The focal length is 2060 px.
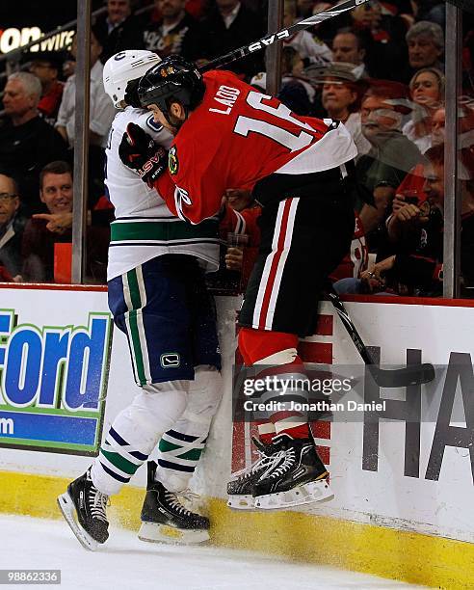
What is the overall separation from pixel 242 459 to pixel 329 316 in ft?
2.07

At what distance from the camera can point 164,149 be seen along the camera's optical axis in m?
5.71

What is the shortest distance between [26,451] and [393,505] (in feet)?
6.96

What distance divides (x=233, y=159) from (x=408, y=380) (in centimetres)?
72

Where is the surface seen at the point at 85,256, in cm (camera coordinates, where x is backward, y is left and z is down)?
(-702, 52, -13)

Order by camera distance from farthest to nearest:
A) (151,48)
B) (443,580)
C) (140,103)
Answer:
(151,48)
(140,103)
(443,580)

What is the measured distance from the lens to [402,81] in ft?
23.0

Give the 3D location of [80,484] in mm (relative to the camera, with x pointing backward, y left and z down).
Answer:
(-5965, 454, 549)

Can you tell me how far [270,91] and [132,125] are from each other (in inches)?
26.1

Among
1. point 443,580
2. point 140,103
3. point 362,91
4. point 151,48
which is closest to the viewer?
point 443,580

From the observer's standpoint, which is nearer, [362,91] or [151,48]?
[362,91]

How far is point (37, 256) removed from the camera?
287 inches

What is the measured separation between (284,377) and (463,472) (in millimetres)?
604

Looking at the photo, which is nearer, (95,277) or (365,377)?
(365,377)

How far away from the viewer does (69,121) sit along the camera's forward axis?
301 inches

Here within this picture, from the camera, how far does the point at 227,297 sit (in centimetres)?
612

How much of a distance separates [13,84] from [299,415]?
170 inches

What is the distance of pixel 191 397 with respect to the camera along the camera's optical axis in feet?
19.9

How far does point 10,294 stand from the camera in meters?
7.26

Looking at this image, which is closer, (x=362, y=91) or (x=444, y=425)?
(x=444, y=425)

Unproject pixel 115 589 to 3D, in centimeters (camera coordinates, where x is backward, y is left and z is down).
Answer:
(-500, 30, 71)

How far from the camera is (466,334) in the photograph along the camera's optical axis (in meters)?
4.98

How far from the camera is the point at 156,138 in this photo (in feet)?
19.0
